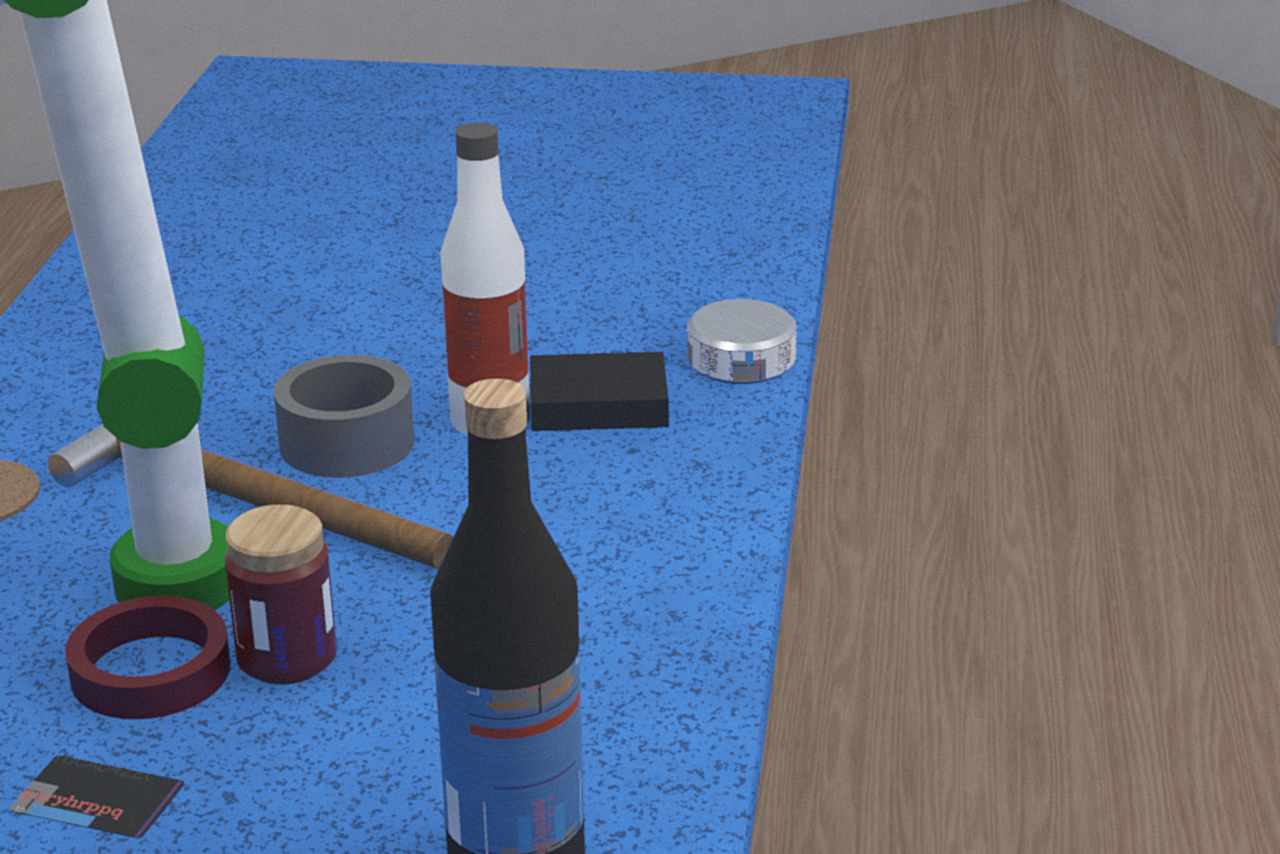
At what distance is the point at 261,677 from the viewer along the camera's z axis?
1404 mm

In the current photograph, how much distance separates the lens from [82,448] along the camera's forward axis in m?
1.621

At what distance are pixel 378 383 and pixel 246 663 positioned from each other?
1.095 ft

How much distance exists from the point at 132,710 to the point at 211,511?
0.793 ft

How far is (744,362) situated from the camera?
173.4 centimetres

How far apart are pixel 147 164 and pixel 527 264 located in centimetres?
43.2

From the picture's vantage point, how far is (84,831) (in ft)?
4.234

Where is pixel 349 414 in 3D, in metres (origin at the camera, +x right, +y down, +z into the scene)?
(-0.206, -0.009, 1.613)

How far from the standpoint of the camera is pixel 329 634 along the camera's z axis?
1.411 m

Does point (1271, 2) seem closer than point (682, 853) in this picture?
No

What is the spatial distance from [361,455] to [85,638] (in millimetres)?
279

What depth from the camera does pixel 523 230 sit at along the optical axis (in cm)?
199.9

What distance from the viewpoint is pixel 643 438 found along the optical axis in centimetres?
167.6

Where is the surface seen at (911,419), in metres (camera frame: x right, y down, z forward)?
(0.382, -0.011, 3.198)

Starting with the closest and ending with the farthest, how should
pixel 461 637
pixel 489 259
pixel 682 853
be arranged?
pixel 461 637 → pixel 682 853 → pixel 489 259

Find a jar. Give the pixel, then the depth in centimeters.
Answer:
[280,594], 137.2 centimeters

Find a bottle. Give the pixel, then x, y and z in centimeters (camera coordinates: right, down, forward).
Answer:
[507,654], at (-6.7, 11.4, 114.0)

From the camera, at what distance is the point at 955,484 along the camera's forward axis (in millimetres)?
3042

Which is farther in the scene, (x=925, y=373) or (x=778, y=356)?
(x=925, y=373)
